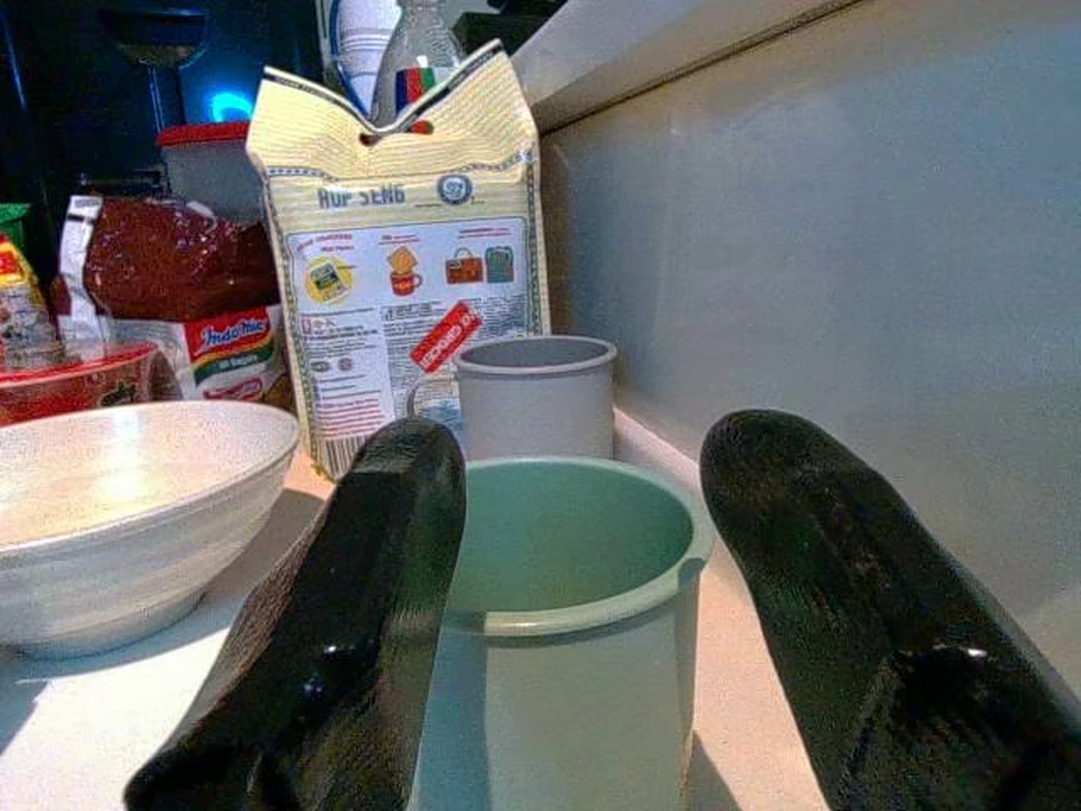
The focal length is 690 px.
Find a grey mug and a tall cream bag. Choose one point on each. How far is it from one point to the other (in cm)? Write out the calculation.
Grey mug: at (532, 396), depth: about 32.9 cm
Tall cream bag: at (406, 255), depth: about 37.3 cm
Gap across the image: about 10.3 cm
Depth gap = 37.3 - 32.9 = 4.4 cm
Total distance = sqrt(gap across the image^2 + depth gap^2) = sqrt(10.3^2 + 4.4^2) = 11.2 cm
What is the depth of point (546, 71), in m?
0.36
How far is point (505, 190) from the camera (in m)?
0.37
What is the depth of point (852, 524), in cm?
6.9
